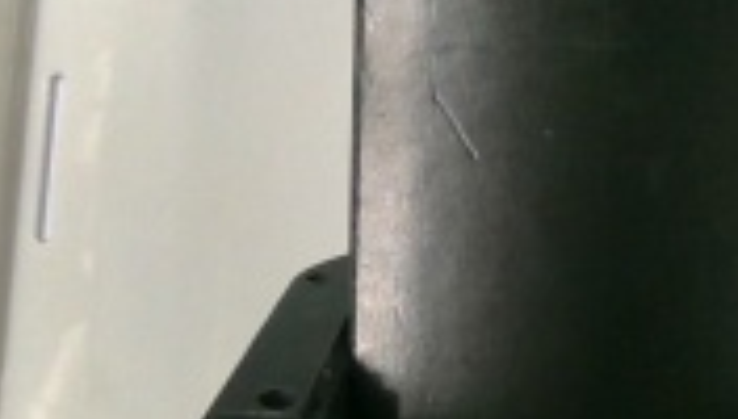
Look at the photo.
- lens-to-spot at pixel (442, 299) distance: 7.9 centimetres.
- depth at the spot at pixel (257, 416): 7.1 centimetres.
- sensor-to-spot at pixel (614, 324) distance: 7.5 centimetres.
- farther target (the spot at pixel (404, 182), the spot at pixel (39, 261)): The spot at pixel (39, 261).
